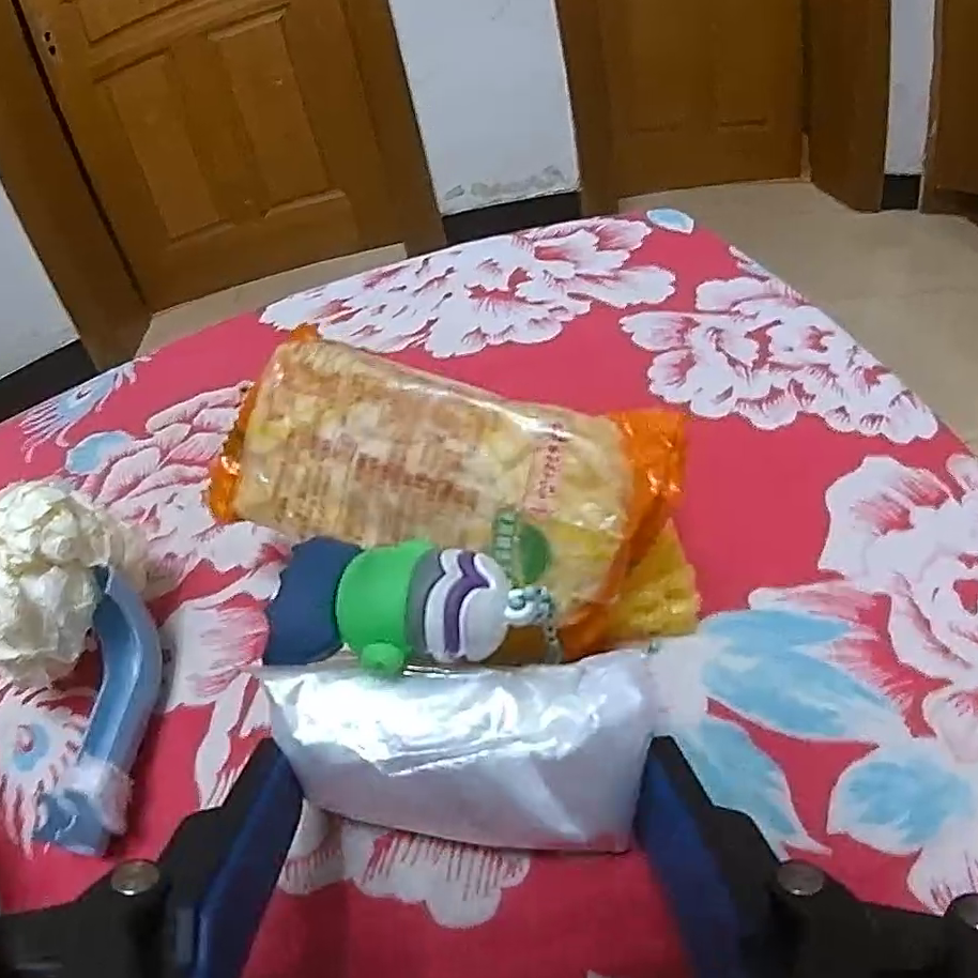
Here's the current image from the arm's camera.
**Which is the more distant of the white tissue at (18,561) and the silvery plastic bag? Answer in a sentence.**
When the white tissue at (18,561) and the silvery plastic bag are compared by camera distance, the farther is the white tissue.

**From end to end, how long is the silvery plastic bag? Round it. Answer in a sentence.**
End to end, the silvery plastic bag spans about 6 cm.

